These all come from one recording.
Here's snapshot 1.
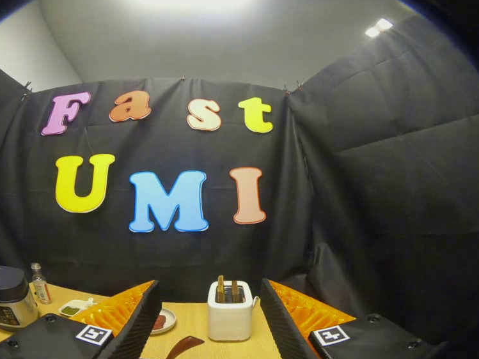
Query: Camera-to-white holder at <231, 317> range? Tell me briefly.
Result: Around 40.8 cm.
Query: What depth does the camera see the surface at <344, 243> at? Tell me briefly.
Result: It's 77.3 cm away.
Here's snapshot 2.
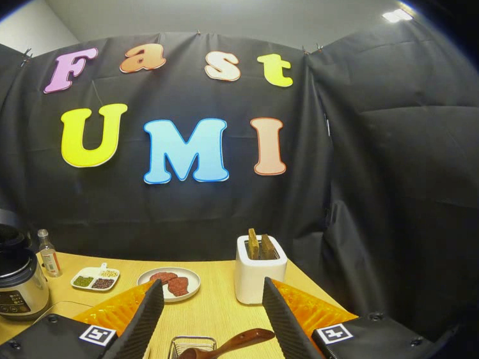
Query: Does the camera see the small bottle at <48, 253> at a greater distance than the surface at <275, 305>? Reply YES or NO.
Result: YES
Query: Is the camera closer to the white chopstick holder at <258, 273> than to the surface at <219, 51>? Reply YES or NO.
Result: YES
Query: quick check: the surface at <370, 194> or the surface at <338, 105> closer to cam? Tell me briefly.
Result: The closer one is the surface at <370, 194>.
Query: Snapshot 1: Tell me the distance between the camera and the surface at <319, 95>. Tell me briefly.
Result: Its depth is about 100.8 cm.
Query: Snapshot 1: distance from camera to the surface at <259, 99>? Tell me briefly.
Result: I'd estimate 120.4 cm.
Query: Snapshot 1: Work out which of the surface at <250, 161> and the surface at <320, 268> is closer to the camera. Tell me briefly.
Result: The surface at <320, 268> is closest.
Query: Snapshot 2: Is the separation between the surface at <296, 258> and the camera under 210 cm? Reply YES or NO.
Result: YES
